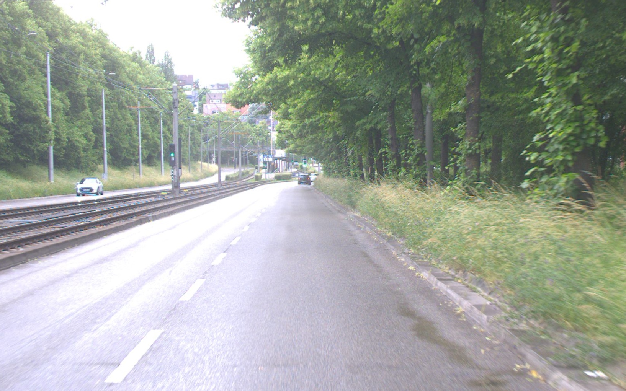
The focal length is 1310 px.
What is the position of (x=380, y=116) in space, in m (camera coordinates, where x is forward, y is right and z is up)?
(52.01, 2.66, 3.13)

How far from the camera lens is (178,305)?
48.6ft

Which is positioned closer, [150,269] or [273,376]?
[273,376]

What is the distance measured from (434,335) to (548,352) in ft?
7.47

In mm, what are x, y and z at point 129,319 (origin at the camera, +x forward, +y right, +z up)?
(13610, -1896, -1274)

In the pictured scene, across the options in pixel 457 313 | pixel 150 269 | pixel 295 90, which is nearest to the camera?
pixel 457 313

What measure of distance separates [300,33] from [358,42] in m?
1.79

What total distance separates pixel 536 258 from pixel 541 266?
112 centimetres

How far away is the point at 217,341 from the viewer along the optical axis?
1179 cm

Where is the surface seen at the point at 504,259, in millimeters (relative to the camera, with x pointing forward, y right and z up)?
(13883, 2023, -670)

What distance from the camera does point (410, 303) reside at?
15473 millimetres

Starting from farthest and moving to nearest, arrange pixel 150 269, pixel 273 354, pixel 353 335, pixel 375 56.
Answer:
pixel 375 56
pixel 150 269
pixel 353 335
pixel 273 354

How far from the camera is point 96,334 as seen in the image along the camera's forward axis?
12089 millimetres

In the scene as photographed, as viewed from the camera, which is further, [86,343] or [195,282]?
[195,282]

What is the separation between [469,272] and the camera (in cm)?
1705

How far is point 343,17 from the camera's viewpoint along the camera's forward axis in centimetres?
3614

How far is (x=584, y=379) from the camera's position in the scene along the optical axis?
8797 mm

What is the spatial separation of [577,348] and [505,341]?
104 cm

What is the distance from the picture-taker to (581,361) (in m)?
9.32

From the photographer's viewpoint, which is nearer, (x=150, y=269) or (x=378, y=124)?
(x=150, y=269)

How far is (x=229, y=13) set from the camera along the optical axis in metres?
24.7

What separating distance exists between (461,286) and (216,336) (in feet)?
16.4

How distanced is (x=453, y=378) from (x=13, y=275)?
415 inches
